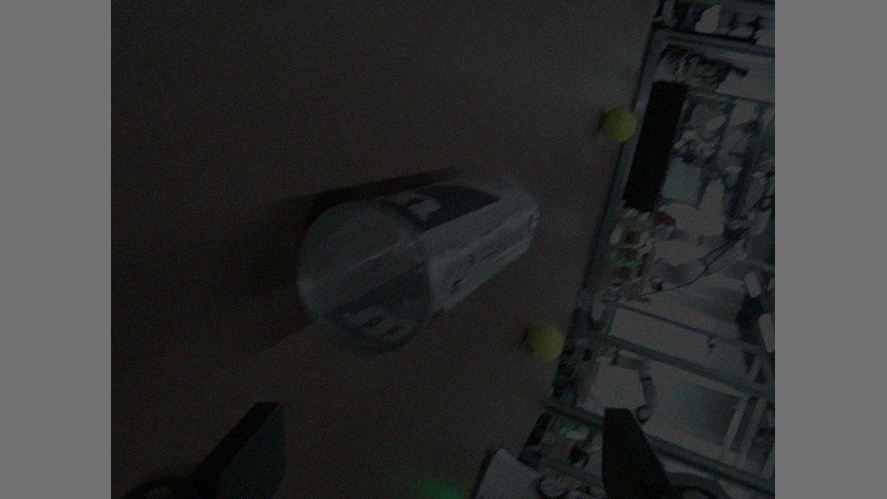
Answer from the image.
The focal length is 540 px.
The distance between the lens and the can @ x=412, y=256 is 26.0 cm.
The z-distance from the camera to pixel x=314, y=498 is 37.0 cm.
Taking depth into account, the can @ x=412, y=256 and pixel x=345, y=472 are 22.2 cm apart.
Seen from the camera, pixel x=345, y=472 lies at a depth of 40.3 cm.
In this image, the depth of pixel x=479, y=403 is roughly 75.7 cm.
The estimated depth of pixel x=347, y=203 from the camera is 26.7 cm.
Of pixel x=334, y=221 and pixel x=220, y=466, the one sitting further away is pixel x=334, y=221.
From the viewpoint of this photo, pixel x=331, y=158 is 27.5 cm away.
